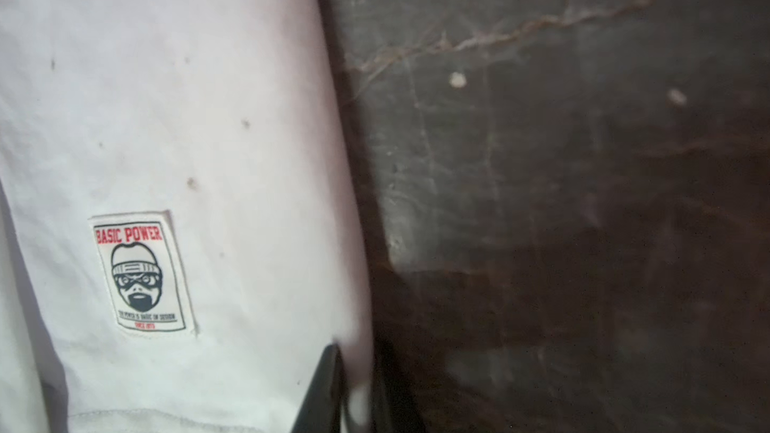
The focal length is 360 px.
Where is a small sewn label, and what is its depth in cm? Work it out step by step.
Pixel: (134, 239)
Edge pixels: (127, 213), (158, 331)
Size in the image = sqrt((158 - 127)^2 + (331 - 213)^2) = 122 px
Actual size: about 3.7 cm
Depth = focal length * actual size / size in the image = 360 * 3.7 / 122 = 10.9 cm
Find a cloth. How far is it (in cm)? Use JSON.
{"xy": [123, 8], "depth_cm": 9.8}
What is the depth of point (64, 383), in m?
0.145
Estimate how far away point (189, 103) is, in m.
0.096
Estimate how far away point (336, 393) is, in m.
0.078
